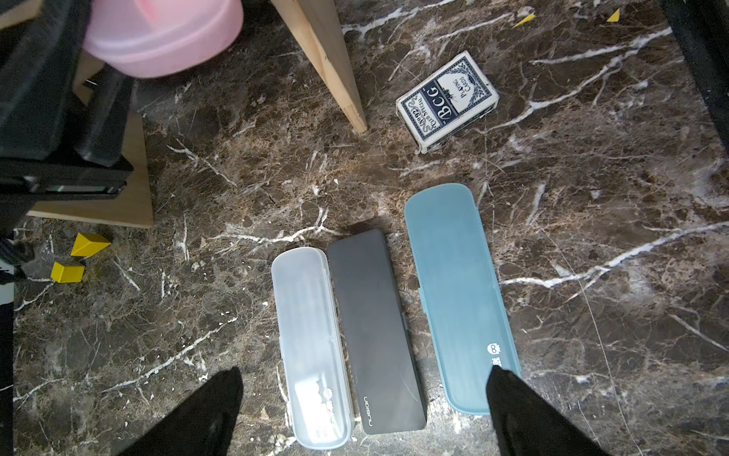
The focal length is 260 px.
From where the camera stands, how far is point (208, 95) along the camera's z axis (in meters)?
0.416

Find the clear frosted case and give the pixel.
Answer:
[310,347]

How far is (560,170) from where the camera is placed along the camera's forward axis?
26.0cm

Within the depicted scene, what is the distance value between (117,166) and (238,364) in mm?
282

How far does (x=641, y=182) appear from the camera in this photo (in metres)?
0.240

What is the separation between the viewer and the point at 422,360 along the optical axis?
0.935 ft

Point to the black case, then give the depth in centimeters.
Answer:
(375, 331), 27.9 centimeters

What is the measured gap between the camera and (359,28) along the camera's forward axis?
0.342 metres

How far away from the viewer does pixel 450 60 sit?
0.995 feet

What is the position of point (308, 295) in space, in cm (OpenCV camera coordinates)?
(-6.4, 6.9, 31.3)

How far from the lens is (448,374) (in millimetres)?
260

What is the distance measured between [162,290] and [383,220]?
36.9 centimetres

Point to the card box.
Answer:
(447, 101)

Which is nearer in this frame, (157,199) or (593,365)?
(593,365)

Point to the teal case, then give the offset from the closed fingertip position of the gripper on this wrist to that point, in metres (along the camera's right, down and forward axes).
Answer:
(458,295), offset (0.100, 0.008, 0.169)

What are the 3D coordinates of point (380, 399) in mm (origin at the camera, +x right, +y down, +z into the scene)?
(21, 163, 270)

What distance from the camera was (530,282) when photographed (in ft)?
0.849

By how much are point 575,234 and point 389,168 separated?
0.201m

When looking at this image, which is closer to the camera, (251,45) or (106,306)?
(251,45)

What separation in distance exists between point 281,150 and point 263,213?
0.088m
